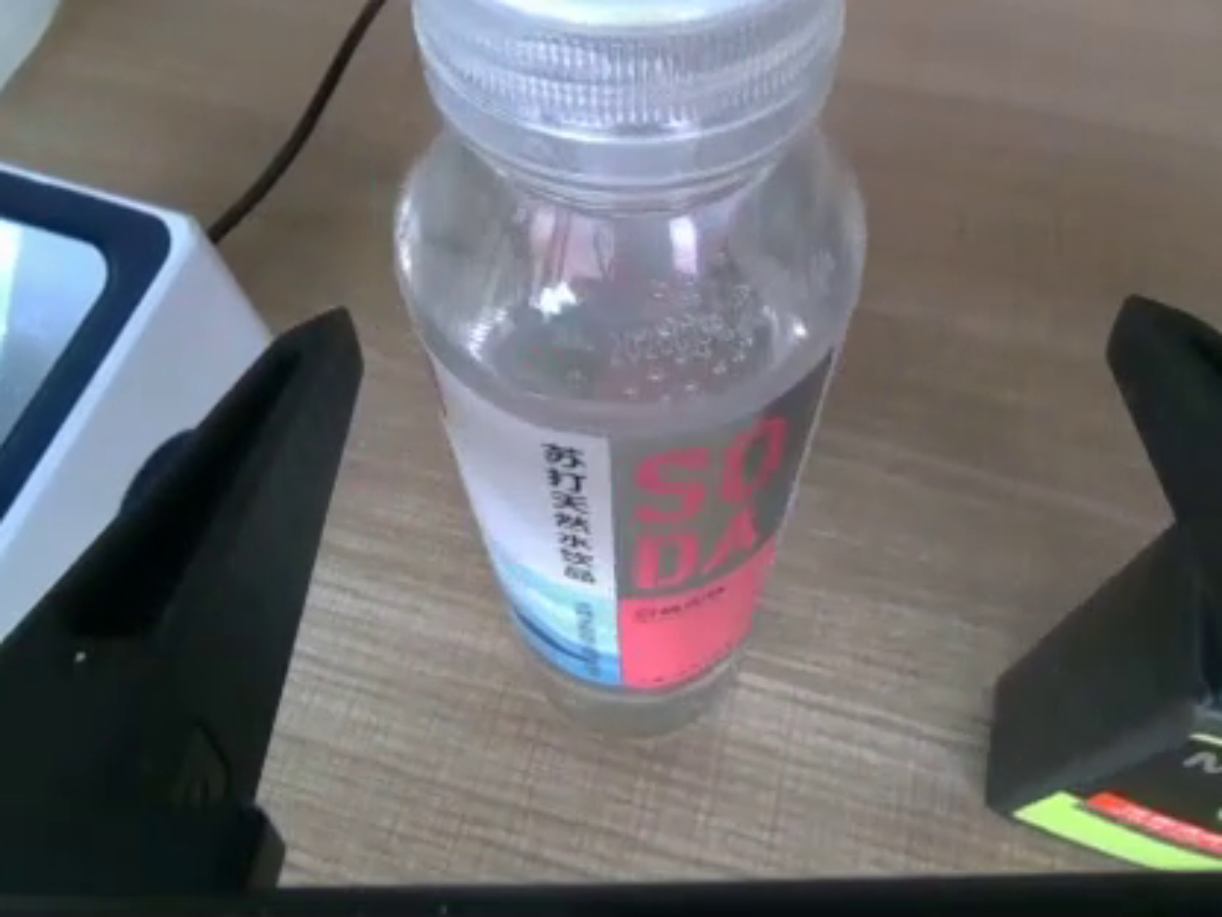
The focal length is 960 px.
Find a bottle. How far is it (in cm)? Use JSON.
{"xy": [635, 230], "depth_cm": 9.8}
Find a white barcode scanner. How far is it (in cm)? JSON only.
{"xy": [1, 327], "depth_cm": 22.4}
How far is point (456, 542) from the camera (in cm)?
26.5
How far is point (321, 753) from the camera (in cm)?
23.6
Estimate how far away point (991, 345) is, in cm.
30.1
